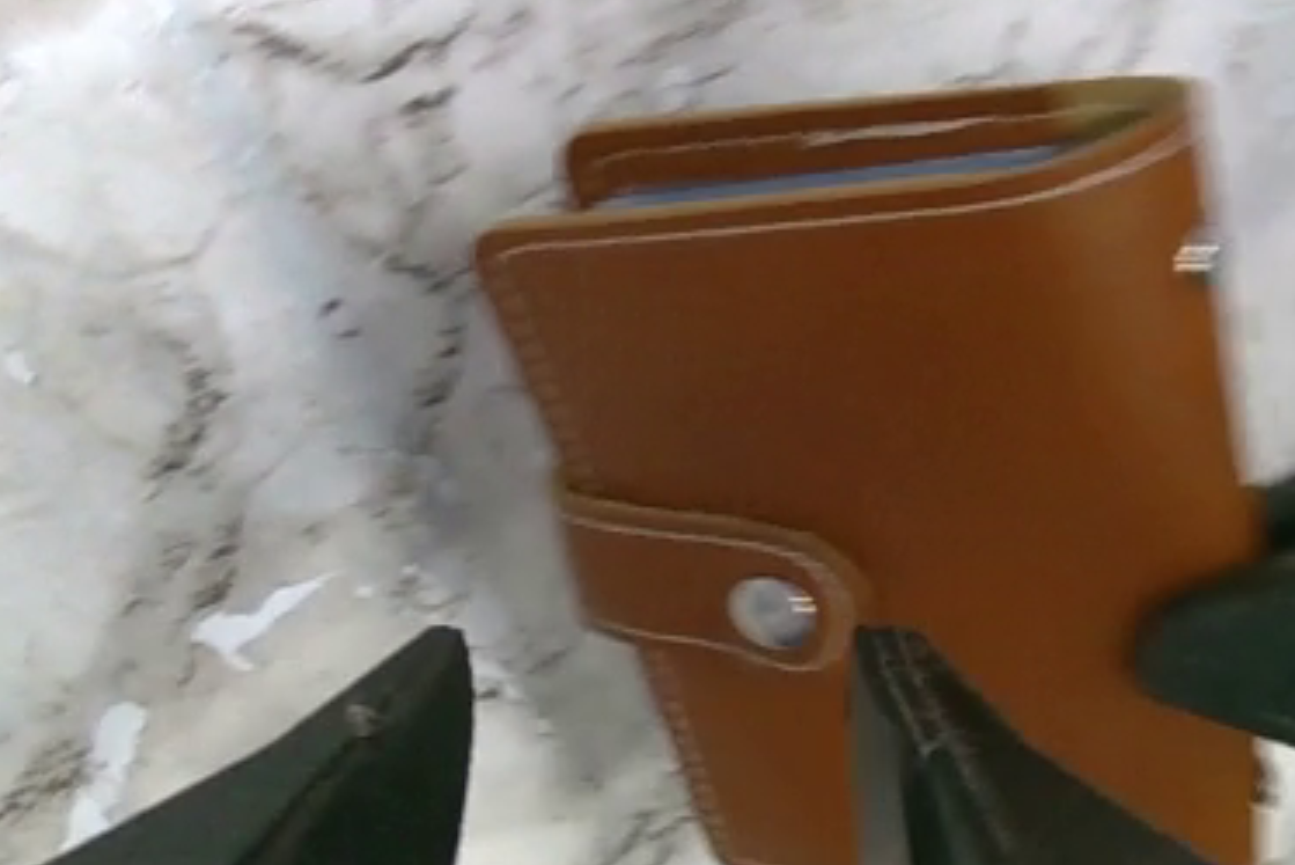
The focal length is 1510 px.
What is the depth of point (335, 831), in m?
0.095
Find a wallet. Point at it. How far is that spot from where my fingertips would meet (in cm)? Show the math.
Where the fingertips would meet: pixel (659, 658), depth: about 14.9 cm
Wallet: pixel (855, 310), depth: about 15.3 cm
Ahead = object depth - fingertip depth = 15.3 - 14.9 = 0.4 cm
Right of the fingertips: about 2.0 cm
Down from the fingertips: about -3.5 cm
Total distance = sqrt(ahead^2 + right^2 + down^2) = sqrt(0.4^2 + 2.0^2 + (-3.5)^2) = 4.1 cm
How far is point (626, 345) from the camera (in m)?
0.165
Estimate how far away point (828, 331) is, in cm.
15.6
